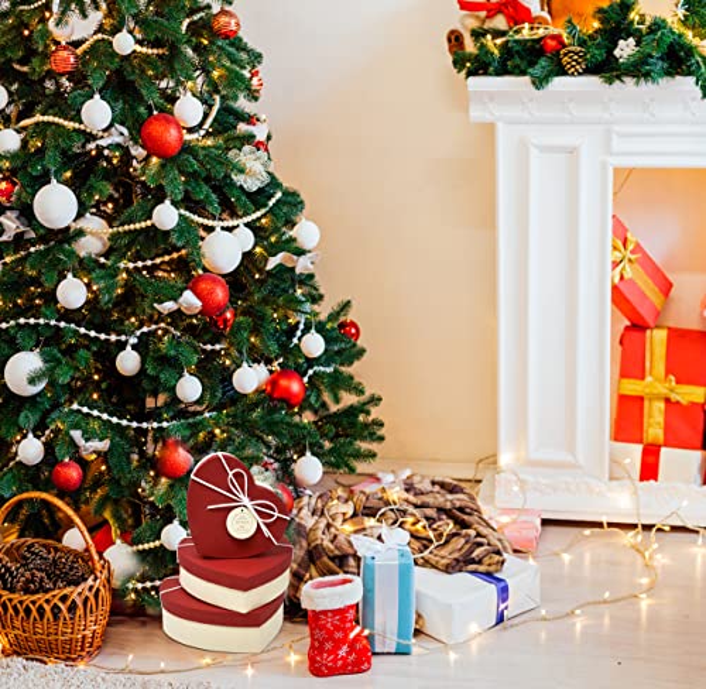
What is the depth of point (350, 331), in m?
5.089
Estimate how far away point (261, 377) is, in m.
4.503
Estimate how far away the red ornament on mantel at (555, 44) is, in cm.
471.8
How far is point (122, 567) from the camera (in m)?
4.288
